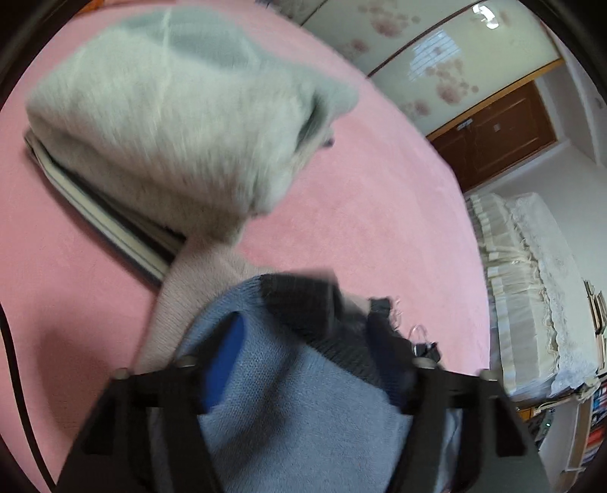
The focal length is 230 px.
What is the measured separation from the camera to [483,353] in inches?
17.80

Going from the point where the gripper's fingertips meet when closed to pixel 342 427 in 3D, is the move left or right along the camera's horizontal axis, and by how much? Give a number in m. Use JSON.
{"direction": "right", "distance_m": 0.027}

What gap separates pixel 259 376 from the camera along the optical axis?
0.387ft

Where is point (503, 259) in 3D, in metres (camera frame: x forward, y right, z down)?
(1.040, 1.235, 0.010)

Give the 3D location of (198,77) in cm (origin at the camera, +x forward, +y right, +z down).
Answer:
(7.5, -4.7, -8.2)

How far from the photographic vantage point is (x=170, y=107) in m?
0.069

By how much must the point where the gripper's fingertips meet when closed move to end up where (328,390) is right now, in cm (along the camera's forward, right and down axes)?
(0.1, 1.7, 4.9)

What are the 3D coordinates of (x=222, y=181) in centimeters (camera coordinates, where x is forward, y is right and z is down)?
(8.4, -3.1, -2.9)

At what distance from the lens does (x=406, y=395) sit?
61 mm

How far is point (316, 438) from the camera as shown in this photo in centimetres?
11.4

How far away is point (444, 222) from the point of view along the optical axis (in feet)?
1.812

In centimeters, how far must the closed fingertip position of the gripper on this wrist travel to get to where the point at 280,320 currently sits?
1.4

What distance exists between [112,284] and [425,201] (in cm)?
59.6

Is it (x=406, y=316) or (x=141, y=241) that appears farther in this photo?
(x=406, y=316)

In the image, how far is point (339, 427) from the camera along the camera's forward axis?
0.122 meters

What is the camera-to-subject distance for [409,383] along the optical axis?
6.3 cm

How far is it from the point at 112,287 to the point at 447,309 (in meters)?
0.460

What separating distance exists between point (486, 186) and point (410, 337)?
9.695 ft

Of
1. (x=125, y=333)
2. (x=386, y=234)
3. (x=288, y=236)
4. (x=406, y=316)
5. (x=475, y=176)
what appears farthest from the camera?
(x=475, y=176)

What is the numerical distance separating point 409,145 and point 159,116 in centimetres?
80.8

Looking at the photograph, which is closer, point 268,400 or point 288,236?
point 268,400

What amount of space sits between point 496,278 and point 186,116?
59.77 inches

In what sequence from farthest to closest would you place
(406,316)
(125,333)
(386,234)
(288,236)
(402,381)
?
(386,234), (406,316), (288,236), (125,333), (402,381)

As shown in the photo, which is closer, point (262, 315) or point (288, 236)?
point (262, 315)

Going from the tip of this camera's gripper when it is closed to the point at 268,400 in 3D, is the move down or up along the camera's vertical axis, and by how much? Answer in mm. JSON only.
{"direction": "down", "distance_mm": 47}

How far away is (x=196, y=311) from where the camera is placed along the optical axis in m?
0.114

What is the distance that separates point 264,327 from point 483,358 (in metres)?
0.647
